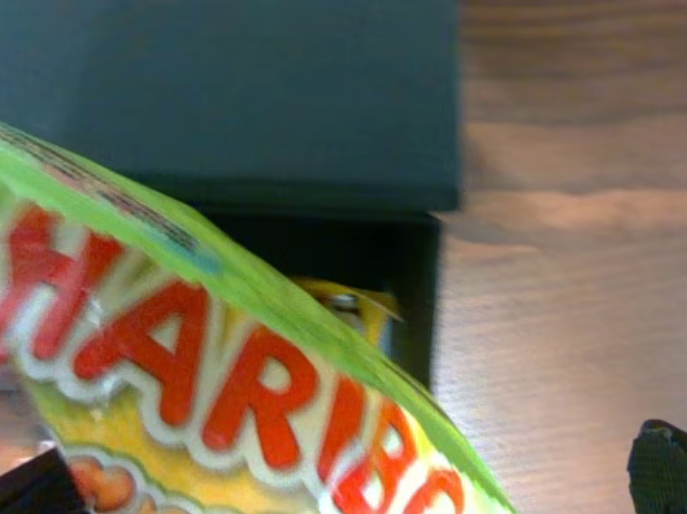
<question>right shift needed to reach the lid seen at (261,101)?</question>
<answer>no</answer>
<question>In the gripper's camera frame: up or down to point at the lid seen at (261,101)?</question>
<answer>up</answer>
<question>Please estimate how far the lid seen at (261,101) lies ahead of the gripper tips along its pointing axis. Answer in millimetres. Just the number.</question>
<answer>40</answer>
